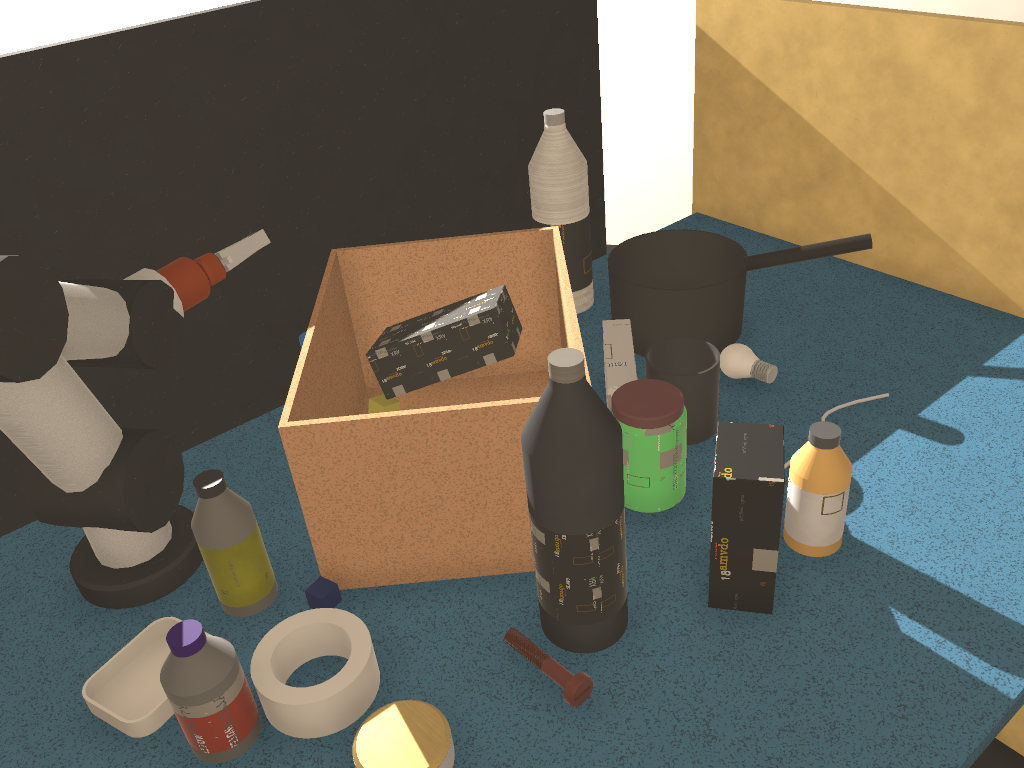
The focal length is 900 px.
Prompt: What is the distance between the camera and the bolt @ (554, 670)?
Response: 83.4 centimeters

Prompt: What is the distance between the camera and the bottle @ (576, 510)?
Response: 77.4 centimeters

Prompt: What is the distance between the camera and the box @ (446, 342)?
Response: 102.3 centimeters

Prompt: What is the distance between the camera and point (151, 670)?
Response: 90.3 centimeters

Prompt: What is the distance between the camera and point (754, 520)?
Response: 83.1 centimeters

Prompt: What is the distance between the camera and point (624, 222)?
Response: 353.1 centimeters

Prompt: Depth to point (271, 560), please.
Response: 102.4 centimeters

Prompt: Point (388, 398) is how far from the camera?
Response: 105.5 centimeters

